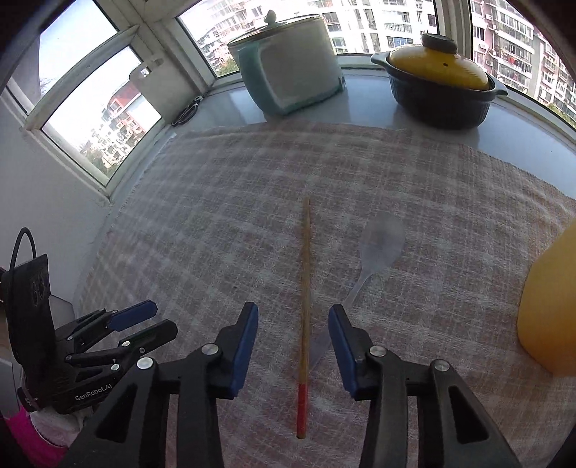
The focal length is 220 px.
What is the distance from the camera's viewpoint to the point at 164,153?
427 millimetres

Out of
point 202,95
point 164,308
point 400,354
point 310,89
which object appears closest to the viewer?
point 400,354

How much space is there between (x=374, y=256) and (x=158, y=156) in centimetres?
52.4

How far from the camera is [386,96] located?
0.269 metres

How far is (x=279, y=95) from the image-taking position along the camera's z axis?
26.6 centimetres

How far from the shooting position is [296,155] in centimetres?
26.0

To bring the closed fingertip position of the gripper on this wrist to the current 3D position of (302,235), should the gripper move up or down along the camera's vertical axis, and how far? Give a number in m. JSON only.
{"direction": "up", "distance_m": 0.050}

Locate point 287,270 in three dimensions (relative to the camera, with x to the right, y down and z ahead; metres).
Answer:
(-0.003, 0.018, 0.200)

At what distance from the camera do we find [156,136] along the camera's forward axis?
1.658 feet

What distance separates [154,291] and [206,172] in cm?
19.4

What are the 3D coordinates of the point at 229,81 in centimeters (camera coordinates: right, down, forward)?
(-17.7, -49.4, 48.7)

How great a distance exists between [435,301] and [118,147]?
0.765 meters

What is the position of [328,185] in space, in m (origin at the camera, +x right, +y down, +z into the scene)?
(0.040, -0.068, 0.224)

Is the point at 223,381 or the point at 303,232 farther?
the point at 303,232

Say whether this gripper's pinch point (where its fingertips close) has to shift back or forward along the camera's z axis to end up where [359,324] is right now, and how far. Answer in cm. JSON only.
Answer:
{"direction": "forward", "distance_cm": 3.0}

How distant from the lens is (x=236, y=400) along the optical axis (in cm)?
16.2

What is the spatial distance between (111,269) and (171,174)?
21.5cm

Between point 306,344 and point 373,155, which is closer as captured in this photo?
point 306,344

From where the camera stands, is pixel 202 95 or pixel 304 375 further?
pixel 202 95

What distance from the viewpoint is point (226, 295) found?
21.0 centimetres

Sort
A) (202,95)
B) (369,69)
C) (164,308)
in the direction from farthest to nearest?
(202,95), (369,69), (164,308)

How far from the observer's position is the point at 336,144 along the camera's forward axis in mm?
246

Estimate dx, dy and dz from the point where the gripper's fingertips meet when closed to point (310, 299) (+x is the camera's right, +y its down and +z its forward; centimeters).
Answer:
(1.6, 0.4, 5.2)

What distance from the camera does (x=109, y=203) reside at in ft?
1.432

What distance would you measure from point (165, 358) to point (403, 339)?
0.243 metres

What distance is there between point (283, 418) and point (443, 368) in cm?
14.1

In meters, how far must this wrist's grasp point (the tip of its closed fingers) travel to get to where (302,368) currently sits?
0.065
